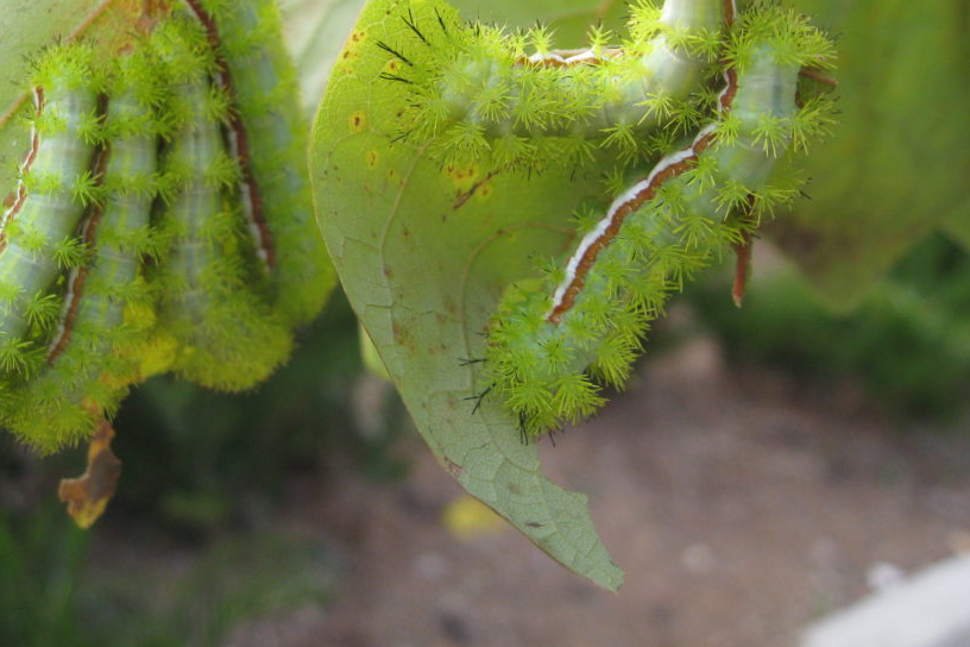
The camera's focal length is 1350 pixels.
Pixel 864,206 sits 0.19 metres from the camera.
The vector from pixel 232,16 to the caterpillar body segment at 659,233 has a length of 0.05 metres.
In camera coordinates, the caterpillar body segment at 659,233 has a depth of 0.14 metres.
